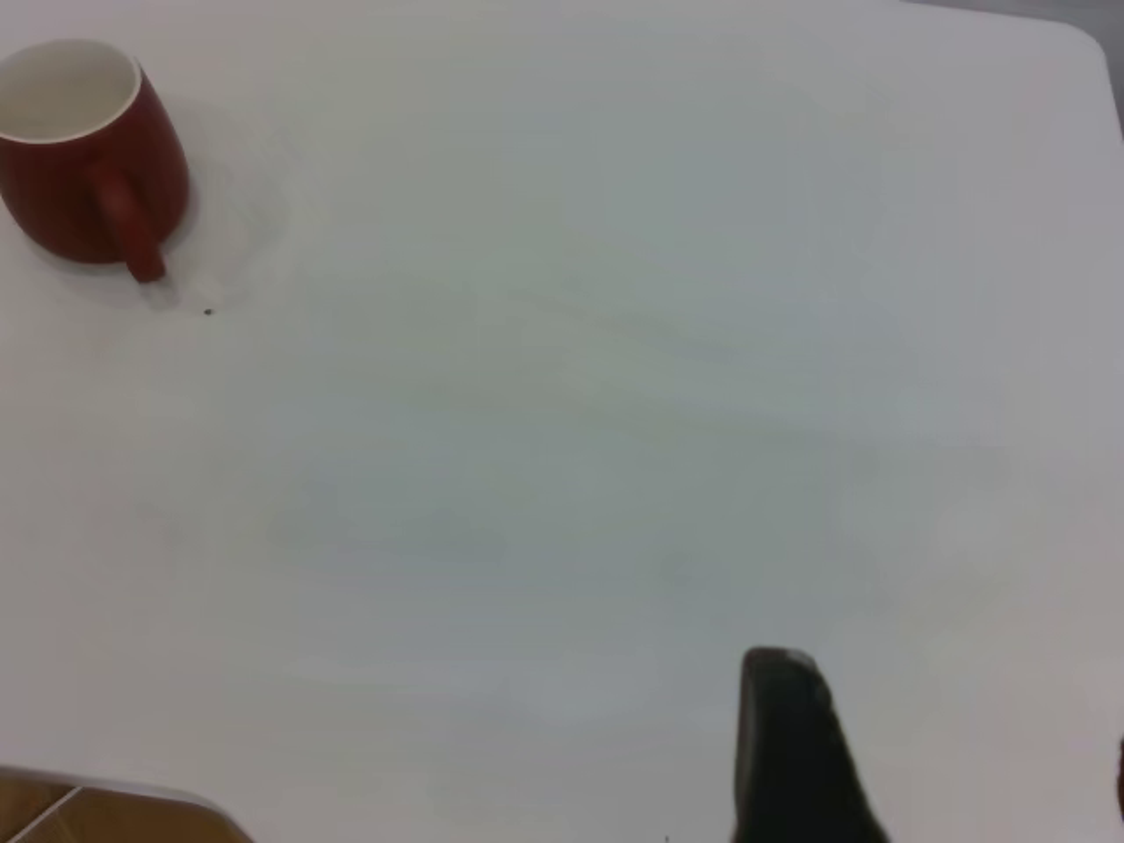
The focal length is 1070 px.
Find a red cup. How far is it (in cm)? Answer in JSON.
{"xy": [92, 153], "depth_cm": 51.0}
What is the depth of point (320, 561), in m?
0.489
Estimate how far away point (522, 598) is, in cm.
48.2
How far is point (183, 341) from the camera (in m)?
0.547
